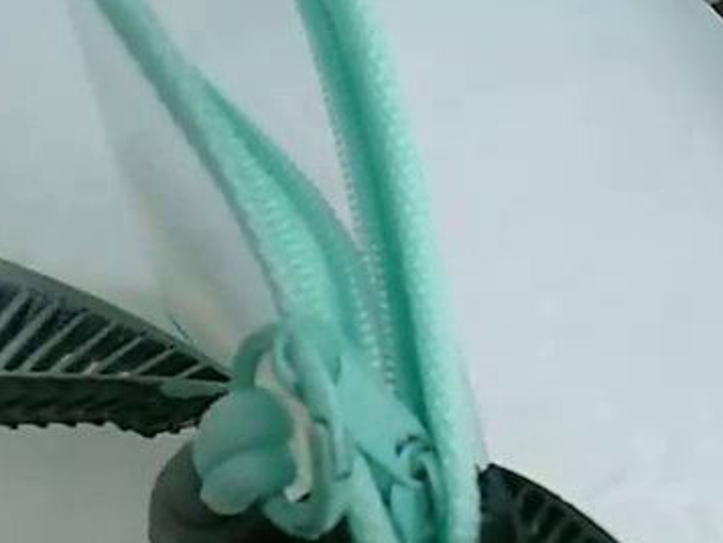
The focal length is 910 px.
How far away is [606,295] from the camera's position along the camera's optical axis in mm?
358

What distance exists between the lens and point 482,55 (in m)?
0.42

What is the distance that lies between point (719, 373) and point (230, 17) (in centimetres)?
24.9

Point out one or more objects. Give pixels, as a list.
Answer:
- zipper (348, 135)

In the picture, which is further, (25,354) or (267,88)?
(267,88)

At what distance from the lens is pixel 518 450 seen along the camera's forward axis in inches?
12.42

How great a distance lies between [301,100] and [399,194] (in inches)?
11.44

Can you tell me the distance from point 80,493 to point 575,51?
0.944ft

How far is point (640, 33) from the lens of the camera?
0.44 metres

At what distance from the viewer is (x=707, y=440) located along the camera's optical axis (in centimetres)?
32.9

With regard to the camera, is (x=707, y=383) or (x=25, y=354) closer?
(x=25, y=354)

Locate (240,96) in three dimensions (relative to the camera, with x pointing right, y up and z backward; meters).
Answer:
(-0.047, 0.069, -0.385)

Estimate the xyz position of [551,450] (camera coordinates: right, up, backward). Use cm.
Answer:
(6.7, -6.4, -31.7)

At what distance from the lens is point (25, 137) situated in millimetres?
359

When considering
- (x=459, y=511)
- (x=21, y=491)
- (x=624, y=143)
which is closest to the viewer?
(x=459, y=511)

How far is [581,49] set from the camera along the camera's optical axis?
1.414 feet

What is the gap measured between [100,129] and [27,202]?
41mm

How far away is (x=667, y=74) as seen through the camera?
1.416ft
